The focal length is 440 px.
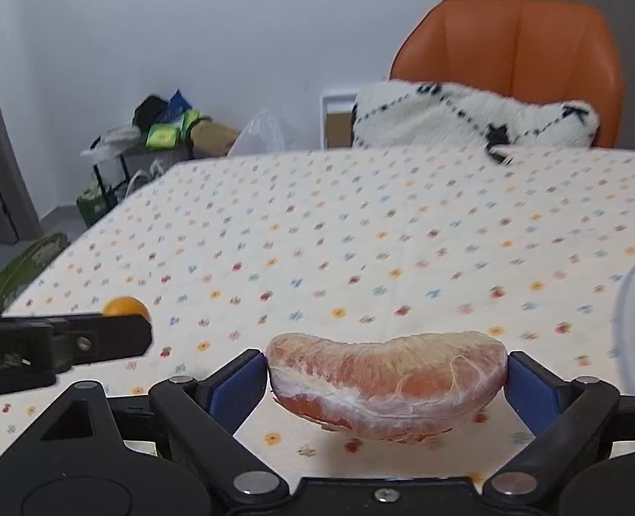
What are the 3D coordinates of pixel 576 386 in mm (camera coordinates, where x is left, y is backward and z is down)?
(-60, -88, 31)

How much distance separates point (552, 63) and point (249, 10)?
126.8 centimetres

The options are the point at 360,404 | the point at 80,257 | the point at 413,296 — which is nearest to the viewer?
the point at 360,404

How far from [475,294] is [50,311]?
0.316 m

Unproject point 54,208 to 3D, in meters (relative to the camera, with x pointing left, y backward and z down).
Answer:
(1.736, -2.499, -0.305)

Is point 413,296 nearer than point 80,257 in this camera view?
Yes

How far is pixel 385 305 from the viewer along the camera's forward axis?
0.822 ft

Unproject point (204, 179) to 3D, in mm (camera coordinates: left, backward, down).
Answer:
(127, -476, -85)

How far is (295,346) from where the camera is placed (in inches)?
5.30

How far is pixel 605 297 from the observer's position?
0.214m

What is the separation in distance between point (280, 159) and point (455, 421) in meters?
0.413

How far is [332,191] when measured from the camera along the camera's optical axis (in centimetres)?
39.4

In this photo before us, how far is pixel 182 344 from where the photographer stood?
25.3cm

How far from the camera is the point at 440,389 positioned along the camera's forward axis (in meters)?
0.116

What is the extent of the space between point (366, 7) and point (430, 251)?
1.453 metres

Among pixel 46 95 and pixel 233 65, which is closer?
pixel 233 65

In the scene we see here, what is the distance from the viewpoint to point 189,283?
0.306m

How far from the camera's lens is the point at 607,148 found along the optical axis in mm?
611

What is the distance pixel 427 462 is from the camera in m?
0.161

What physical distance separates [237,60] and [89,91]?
0.895m

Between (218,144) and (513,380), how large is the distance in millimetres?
1702

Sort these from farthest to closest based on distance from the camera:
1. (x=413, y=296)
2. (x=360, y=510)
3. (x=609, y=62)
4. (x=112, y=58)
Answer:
(x=112, y=58)
(x=609, y=62)
(x=413, y=296)
(x=360, y=510)

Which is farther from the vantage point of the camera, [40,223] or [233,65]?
[40,223]
